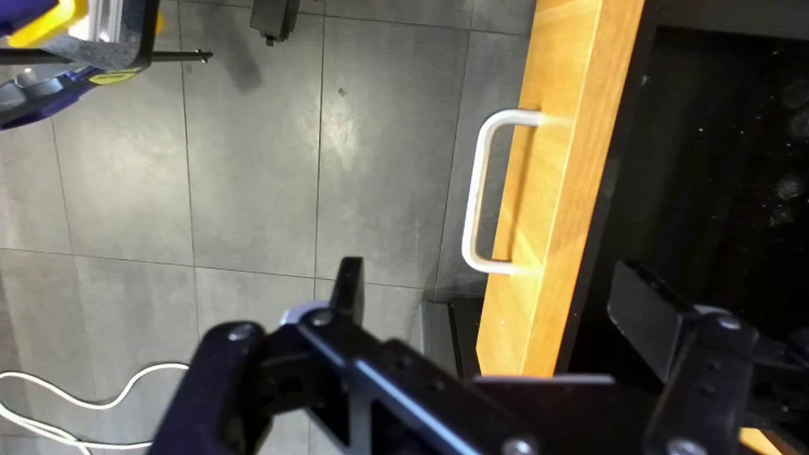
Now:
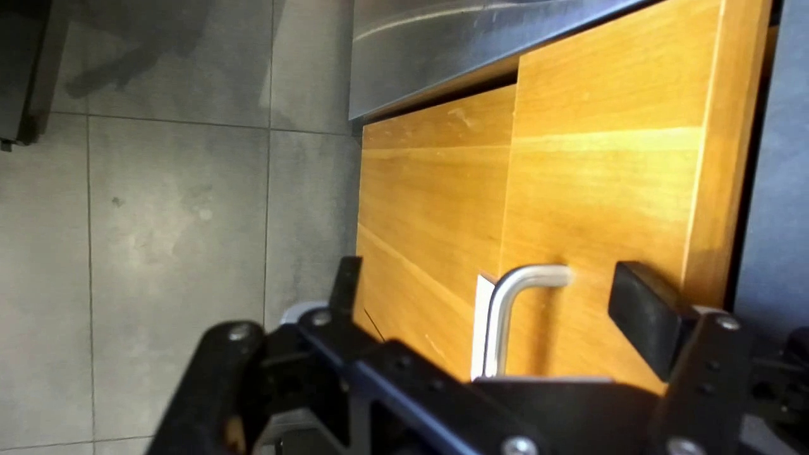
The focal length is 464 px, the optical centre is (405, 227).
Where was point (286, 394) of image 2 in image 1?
on the gripper
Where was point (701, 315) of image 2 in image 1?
on the gripper
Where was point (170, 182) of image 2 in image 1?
[383, 77]
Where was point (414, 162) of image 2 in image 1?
hidden
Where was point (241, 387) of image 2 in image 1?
on the gripper
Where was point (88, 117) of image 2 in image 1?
[324, 18]
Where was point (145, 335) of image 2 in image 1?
[354, 203]
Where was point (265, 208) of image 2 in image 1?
[457, 104]
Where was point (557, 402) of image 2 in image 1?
on the gripper
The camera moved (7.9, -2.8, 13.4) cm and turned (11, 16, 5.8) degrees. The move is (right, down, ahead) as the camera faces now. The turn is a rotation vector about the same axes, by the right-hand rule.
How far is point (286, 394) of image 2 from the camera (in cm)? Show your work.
In image 1: it moves with the camera, so can't triangulate
Estimated depth ≈ 11.3 cm
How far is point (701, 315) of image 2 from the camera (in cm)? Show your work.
In image 1: it moves with the camera, so can't triangulate
Estimated depth ≈ 12.7 cm
